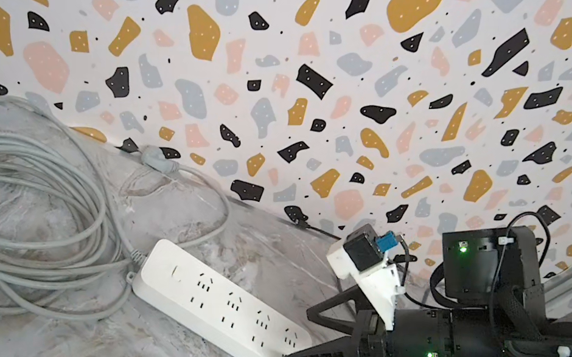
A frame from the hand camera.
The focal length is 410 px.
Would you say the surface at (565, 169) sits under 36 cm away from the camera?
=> no
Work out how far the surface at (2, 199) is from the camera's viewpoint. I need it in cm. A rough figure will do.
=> 42
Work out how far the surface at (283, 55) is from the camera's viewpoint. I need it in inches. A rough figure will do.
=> 22
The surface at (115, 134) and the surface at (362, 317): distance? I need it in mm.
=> 410
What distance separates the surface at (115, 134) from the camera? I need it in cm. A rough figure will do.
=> 58
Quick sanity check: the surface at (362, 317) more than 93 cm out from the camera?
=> no
